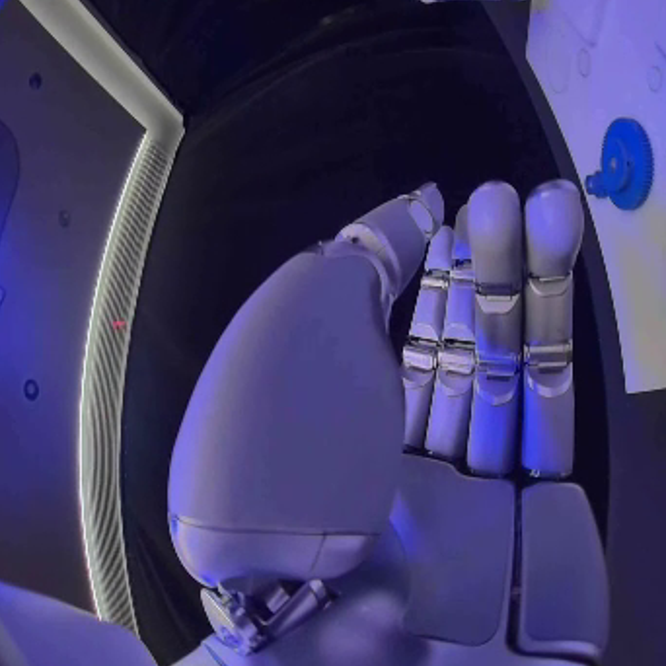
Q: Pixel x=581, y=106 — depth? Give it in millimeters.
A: 141 mm or so.
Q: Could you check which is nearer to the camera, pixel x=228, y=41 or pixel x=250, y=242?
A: Pixel x=250, y=242 is in front.
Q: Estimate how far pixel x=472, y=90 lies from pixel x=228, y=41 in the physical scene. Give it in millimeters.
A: Roughly 1368 mm in a straight line.
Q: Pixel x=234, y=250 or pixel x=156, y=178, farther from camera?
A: pixel x=156, y=178
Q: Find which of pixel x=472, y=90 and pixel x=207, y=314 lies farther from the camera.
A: The farther one is pixel x=207, y=314.
